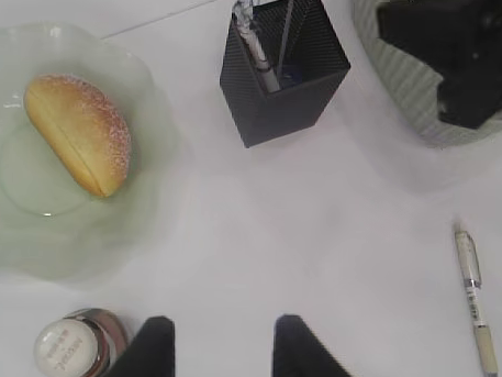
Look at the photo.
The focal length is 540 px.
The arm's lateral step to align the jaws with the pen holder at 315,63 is 8 cm right.
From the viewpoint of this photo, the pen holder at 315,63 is 46 cm away.
